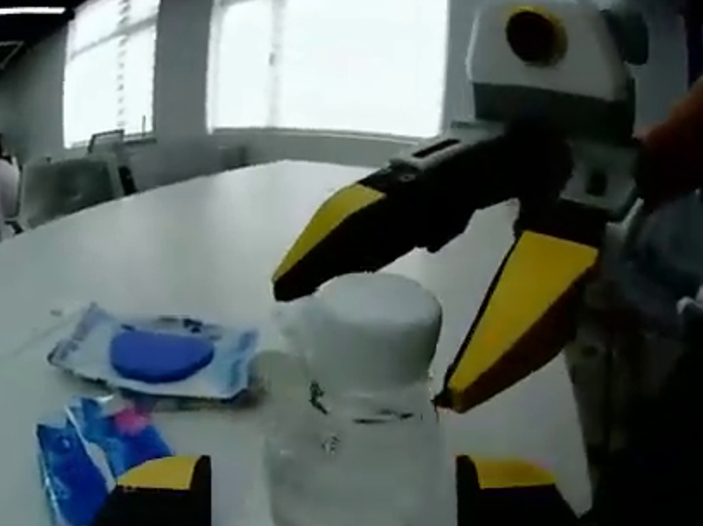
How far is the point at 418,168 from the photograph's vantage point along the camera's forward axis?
5.09 inches

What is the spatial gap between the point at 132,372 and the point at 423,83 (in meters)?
2.116

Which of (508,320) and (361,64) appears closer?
(508,320)

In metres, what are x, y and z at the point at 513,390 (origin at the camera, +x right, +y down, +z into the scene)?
(0.156, 0.120, 0.314)

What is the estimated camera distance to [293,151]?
244.5 cm

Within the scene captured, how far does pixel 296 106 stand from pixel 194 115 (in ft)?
2.998

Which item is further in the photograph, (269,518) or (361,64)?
(361,64)

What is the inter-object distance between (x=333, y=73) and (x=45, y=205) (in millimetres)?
1850

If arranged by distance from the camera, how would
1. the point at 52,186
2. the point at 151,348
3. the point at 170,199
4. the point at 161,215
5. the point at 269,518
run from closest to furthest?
the point at 269,518 < the point at 151,348 < the point at 161,215 < the point at 170,199 < the point at 52,186

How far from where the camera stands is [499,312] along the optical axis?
3.28 inches

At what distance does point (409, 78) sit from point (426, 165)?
214.7 cm

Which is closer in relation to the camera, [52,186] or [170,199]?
[170,199]

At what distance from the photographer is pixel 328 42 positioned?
2065 millimetres

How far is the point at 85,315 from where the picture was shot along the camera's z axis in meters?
0.377

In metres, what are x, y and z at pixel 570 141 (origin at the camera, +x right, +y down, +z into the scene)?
(0.088, -0.051, 0.123)

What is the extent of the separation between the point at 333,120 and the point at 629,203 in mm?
2378

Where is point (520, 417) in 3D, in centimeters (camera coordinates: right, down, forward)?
(14.9, 13.4, 27.8)

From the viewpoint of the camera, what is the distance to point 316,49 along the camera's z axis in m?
2.111

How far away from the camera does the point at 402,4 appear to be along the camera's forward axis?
5.854 ft

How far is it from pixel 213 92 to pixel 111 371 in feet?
9.015

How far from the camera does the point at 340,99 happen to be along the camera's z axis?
2.207 m

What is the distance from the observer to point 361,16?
6.269 ft

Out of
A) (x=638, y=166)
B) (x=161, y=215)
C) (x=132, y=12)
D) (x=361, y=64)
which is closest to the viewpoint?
(x=638, y=166)
